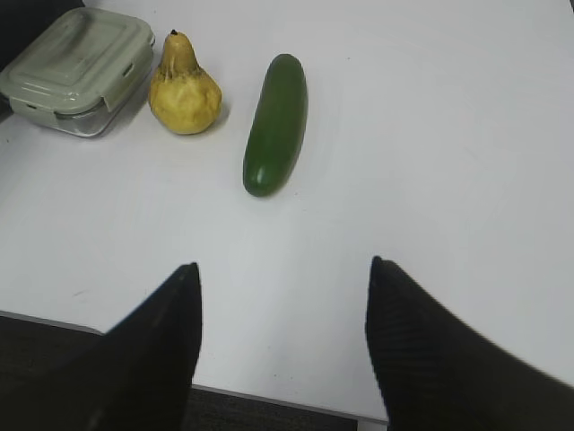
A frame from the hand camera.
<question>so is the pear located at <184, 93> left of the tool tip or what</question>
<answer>yes</answer>
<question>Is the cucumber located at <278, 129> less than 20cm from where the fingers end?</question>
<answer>no</answer>
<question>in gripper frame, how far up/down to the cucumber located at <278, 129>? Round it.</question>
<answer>3cm down</answer>
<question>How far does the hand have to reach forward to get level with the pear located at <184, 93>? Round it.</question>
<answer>30cm</answer>
